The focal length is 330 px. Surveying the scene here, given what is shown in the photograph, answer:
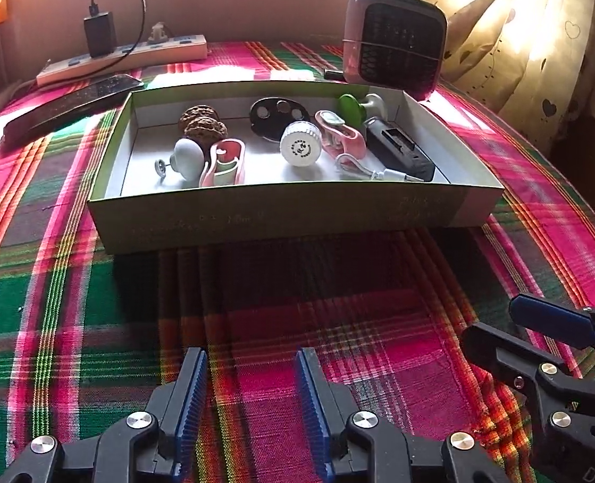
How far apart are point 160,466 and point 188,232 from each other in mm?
105

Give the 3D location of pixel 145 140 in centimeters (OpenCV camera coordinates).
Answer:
(-11.2, -8.0, 22.2)

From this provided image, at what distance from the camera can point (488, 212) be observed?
7.79 inches

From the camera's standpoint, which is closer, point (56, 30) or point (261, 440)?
point (261, 440)

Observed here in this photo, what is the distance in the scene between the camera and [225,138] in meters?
0.200

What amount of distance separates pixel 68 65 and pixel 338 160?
411 millimetres

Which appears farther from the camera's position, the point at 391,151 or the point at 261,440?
the point at 391,151

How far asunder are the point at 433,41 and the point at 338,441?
1.262ft

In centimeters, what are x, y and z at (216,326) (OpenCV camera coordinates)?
(-3.4, 3.6, 13.2)

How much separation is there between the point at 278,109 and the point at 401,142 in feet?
0.301

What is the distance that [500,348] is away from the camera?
0.113m

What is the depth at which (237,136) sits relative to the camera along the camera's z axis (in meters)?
0.234

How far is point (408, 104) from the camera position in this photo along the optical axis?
269 millimetres

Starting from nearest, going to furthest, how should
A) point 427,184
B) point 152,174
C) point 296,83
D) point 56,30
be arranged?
point 427,184 < point 152,174 < point 296,83 < point 56,30

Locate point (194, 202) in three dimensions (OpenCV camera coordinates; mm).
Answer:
(-43, -17, 134)

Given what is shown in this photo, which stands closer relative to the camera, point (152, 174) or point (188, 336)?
point (188, 336)

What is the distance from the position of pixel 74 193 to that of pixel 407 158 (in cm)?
22.6

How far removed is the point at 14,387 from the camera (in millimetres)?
92

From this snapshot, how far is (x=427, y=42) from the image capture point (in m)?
0.297

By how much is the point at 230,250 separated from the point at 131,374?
0.077 metres

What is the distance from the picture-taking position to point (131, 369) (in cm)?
11.2

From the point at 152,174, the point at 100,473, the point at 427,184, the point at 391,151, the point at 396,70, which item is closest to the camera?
the point at 100,473

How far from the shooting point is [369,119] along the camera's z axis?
0.799 ft
